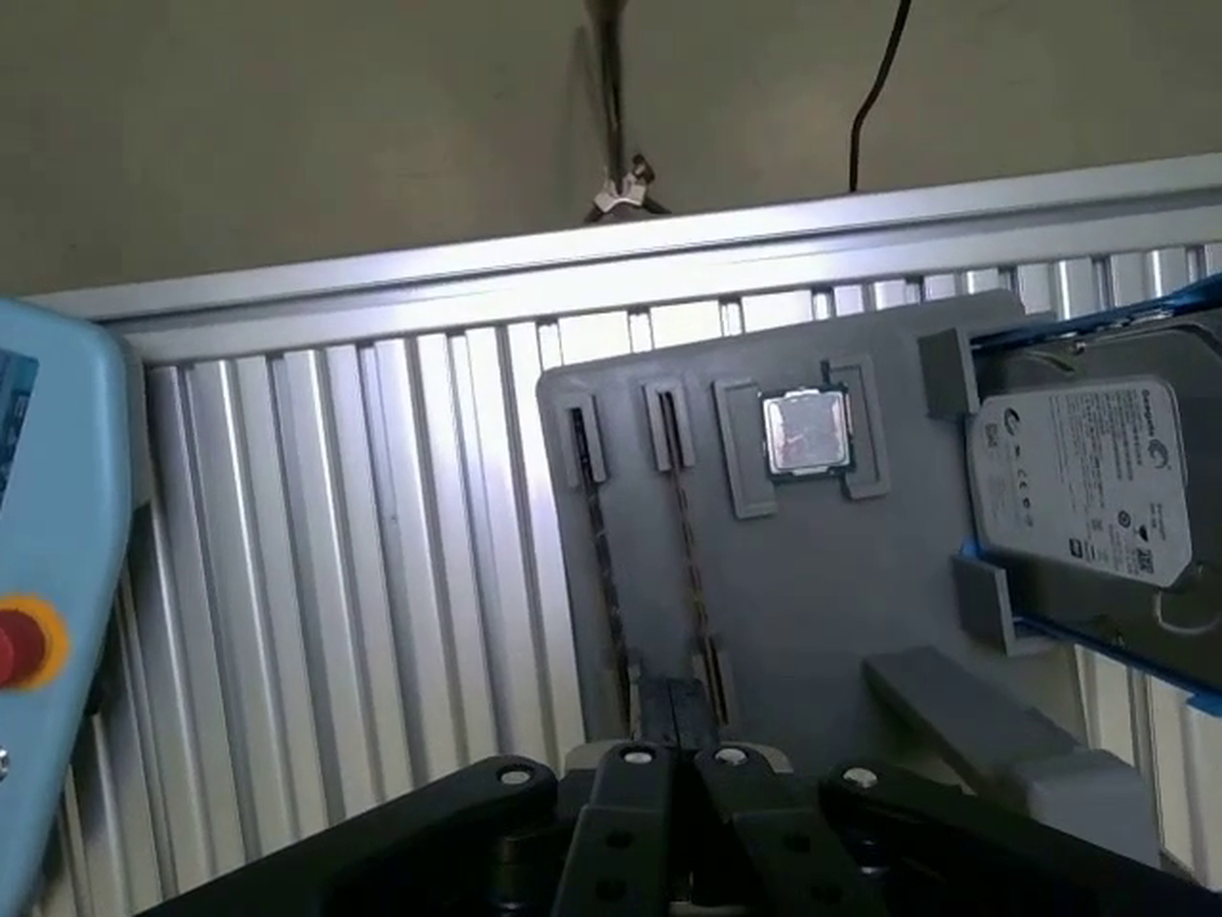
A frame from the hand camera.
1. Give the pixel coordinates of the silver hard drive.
column 1087, row 469
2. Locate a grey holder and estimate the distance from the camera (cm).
column 800, row 593, 31.9 cm
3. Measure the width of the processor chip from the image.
3.4 cm.
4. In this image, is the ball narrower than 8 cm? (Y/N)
No ball in view.
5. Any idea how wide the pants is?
Not visible.
